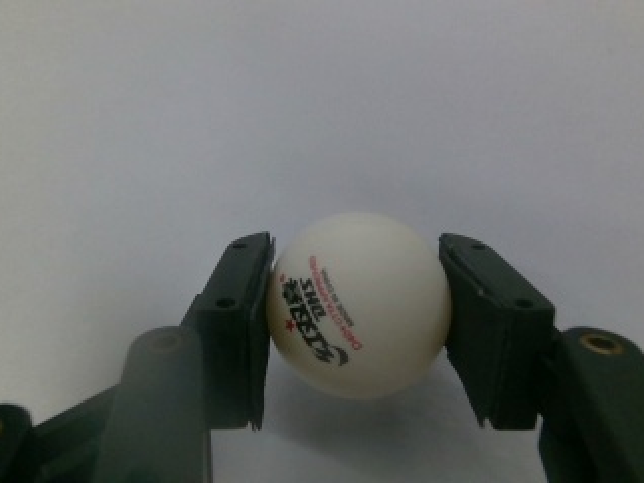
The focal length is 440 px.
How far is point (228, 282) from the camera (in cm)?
7.9
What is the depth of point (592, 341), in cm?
6.7
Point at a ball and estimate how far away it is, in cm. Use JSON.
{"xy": [359, 306], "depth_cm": 6.8}
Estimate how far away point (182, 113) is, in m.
0.180
